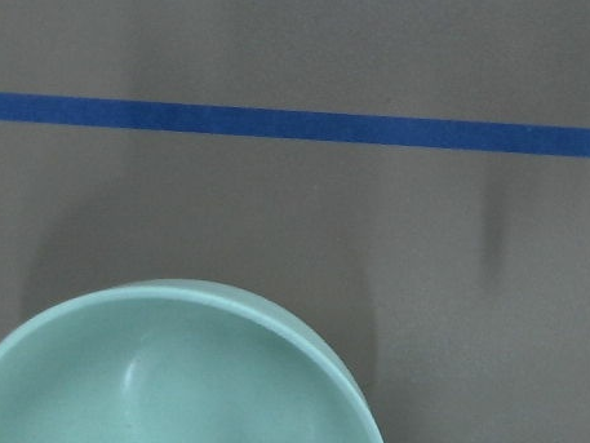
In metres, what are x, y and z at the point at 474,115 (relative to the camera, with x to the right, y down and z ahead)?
(0.062, -0.036, 0.201)

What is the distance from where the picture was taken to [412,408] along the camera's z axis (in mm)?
226

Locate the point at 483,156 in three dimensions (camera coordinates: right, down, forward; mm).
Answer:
(65, -22, 203)

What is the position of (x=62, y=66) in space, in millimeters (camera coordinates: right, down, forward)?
(-82, -55, 214)

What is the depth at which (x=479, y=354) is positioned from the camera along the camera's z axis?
218 millimetres

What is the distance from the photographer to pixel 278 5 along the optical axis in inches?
7.90

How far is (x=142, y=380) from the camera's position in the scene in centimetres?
22.6

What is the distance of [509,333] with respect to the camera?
0.706 ft

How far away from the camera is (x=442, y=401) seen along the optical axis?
224 millimetres

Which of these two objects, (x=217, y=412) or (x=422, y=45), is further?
(x=217, y=412)

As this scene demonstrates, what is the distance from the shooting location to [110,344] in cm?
20.9

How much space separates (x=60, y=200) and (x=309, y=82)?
10.2 cm

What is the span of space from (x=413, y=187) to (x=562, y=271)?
61mm

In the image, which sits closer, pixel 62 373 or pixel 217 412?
pixel 62 373

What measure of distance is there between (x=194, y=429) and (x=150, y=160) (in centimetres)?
10.2

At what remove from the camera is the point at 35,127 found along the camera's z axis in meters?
0.22

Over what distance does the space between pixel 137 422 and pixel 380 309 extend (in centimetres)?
10.1

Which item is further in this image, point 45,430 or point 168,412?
point 168,412

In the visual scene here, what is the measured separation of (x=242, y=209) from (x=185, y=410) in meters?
0.08

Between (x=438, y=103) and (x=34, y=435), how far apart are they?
0.17m

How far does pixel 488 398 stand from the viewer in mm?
221
